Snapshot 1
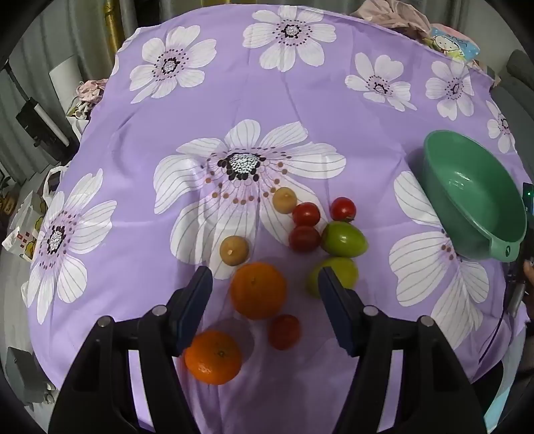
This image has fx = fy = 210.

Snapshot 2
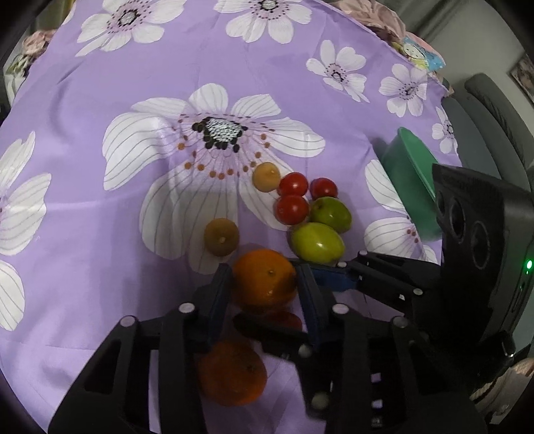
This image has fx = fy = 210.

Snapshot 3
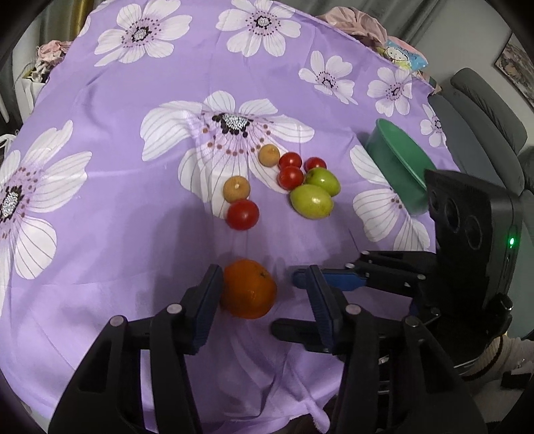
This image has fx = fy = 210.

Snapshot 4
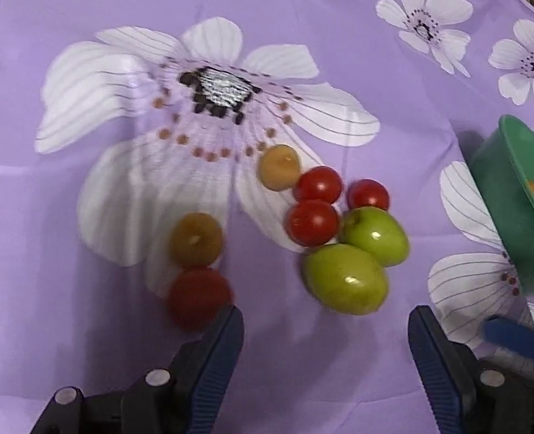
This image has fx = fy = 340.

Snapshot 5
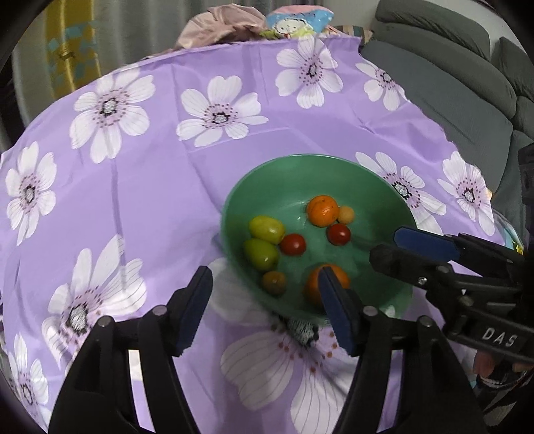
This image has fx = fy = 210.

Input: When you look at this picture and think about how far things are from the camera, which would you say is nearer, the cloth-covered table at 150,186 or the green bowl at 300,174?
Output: the green bowl
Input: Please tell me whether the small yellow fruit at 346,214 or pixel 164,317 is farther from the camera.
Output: the small yellow fruit at 346,214
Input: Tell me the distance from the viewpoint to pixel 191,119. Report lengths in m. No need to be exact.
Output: 0.45 m
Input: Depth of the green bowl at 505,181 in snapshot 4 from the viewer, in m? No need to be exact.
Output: 0.23 m
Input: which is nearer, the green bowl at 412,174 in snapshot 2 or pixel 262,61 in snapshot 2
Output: the green bowl at 412,174 in snapshot 2
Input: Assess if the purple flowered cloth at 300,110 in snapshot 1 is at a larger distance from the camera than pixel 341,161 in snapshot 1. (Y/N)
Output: Y
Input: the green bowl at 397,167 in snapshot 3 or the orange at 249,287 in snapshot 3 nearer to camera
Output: the orange
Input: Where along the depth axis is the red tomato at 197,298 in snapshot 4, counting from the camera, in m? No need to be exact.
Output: 0.14 m
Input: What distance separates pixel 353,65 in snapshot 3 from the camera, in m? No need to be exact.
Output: 0.53 m
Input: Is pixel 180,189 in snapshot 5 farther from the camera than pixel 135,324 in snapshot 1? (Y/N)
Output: Y
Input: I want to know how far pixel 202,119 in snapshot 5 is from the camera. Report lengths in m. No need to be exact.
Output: 0.47 m
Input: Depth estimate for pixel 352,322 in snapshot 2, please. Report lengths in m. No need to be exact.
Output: 0.07 m
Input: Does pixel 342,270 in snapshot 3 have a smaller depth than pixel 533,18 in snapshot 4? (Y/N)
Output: Y
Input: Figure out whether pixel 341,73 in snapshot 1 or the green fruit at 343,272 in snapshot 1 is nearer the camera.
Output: the green fruit at 343,272 in snapshot 1
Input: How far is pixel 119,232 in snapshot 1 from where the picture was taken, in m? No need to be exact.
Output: 0.19 m
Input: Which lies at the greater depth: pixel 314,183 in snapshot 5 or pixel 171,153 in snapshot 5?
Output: pixel 171,153 in snapshot 5
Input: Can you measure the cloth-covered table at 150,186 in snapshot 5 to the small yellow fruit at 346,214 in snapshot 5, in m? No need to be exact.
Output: 0.33 m
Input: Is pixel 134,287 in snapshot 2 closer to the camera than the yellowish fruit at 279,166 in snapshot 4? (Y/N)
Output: Y
